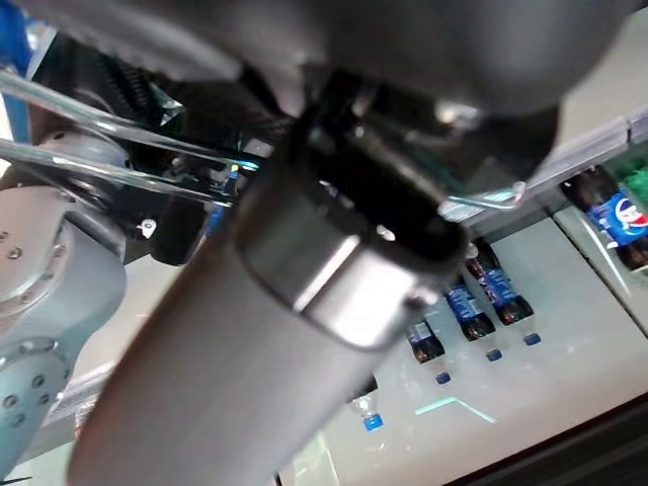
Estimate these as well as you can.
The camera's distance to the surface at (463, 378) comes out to 63.8 cm.
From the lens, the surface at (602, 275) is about 63.2 cm away.
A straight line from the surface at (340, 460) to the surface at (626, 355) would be 61.4 cm long.
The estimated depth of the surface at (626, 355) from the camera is 58.3 cm.
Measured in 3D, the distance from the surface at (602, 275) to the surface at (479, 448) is 44.2 cm.
